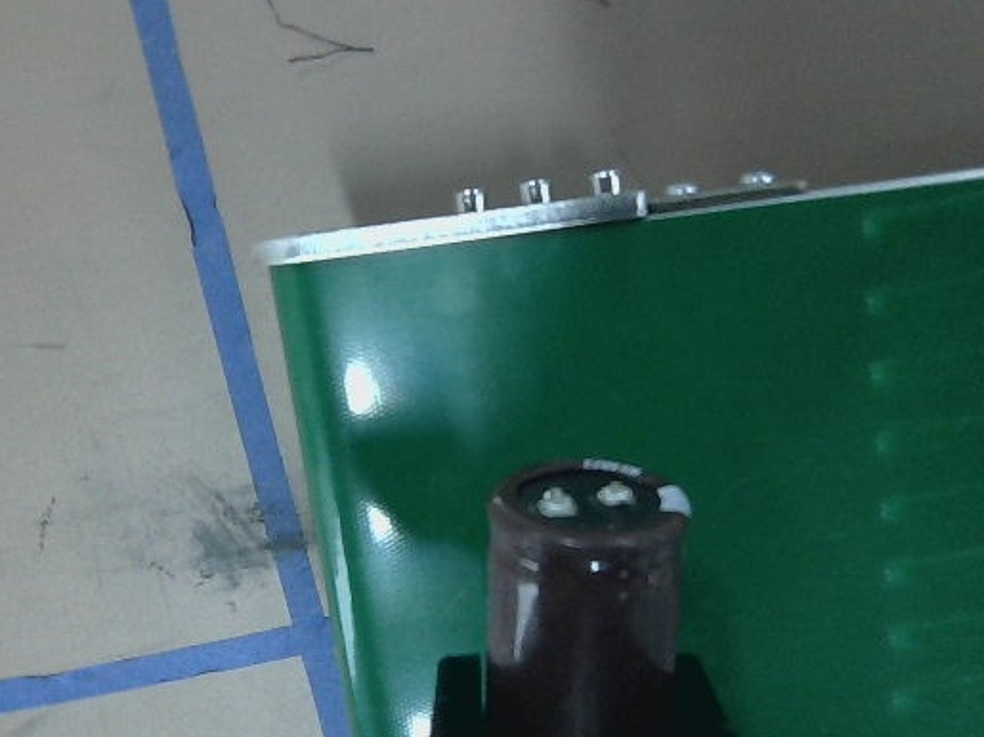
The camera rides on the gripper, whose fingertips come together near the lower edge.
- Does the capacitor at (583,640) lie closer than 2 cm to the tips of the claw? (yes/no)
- no
